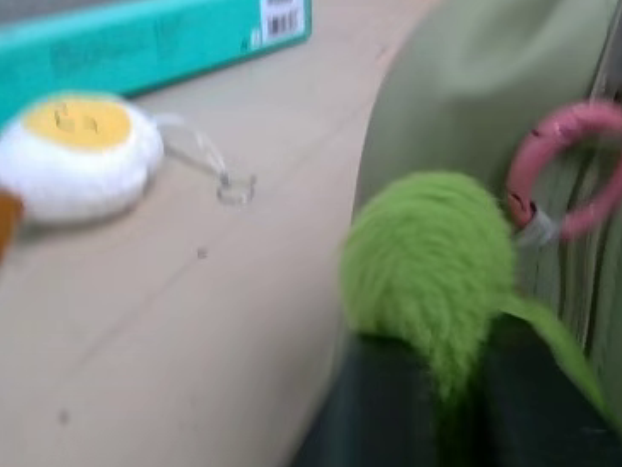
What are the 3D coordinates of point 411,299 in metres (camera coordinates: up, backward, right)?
(-0.007, -0.076, 0.011)

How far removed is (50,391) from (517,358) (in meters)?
0.21

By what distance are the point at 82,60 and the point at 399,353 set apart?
1.175 ft

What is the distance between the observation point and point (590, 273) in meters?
0.11

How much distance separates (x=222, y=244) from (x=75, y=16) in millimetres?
178

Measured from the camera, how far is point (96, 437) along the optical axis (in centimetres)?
22.1

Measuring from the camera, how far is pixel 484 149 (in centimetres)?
11.7

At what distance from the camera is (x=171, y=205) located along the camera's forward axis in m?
0.33

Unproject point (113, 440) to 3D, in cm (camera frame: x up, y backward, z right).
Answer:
(-6.7, -21.9, -6.4)

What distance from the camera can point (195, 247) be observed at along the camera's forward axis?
306 millimetres

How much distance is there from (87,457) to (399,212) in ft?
0.56

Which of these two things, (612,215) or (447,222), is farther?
(612,215)

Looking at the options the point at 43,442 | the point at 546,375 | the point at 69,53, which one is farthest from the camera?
the point at 69,53

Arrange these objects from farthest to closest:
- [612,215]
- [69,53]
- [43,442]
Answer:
1. [69,53]
2. [43,442]
3. [612,215]

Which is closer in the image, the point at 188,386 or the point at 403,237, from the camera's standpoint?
the point at 403,237

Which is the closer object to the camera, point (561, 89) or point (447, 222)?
point (447, 222)

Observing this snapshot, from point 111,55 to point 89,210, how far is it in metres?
0.14

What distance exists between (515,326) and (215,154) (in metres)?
0.31

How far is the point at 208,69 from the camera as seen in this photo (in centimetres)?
47.4

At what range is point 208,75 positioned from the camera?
473 millimetres

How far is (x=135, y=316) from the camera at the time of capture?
270mm

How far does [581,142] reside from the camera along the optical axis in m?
0.11

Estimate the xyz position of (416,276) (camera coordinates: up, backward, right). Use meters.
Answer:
(-0.005, -0.076, 0.012)
